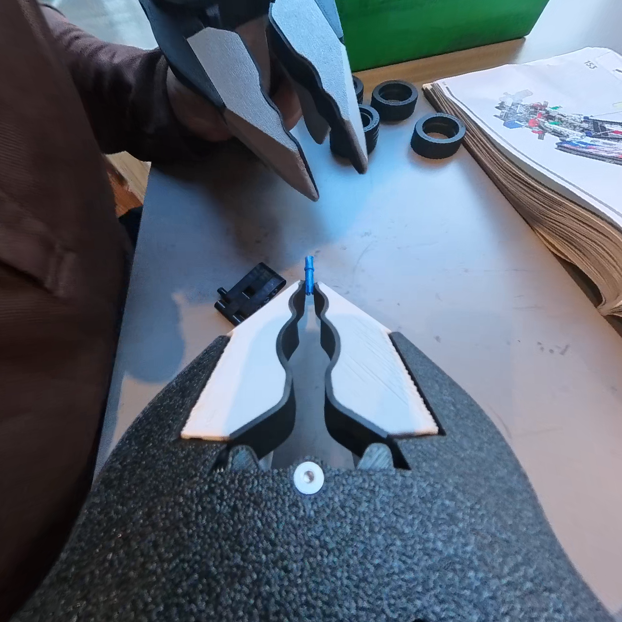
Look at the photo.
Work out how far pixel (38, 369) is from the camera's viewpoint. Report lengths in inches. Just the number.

4.4

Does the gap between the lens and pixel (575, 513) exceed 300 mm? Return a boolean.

false

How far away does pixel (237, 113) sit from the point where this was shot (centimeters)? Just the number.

13.4

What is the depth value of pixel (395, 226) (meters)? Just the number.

0.204

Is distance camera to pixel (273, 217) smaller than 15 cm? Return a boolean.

false

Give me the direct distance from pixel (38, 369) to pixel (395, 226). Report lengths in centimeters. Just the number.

22.4

